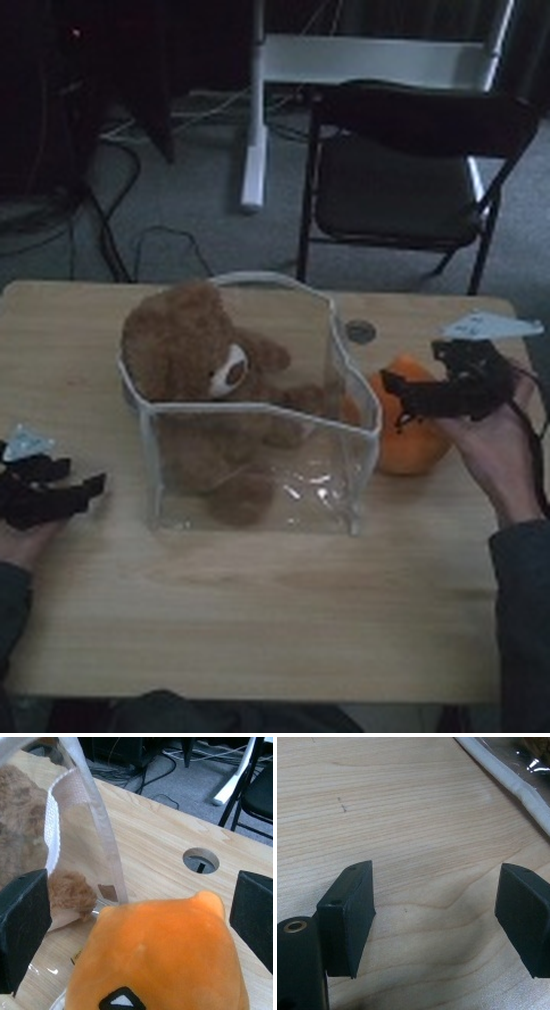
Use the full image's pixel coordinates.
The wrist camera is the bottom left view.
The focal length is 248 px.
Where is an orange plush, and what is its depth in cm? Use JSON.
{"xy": [159, 964], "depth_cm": 14.9}
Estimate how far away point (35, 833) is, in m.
0.223
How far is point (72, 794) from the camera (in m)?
0.159
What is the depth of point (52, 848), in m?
0.142
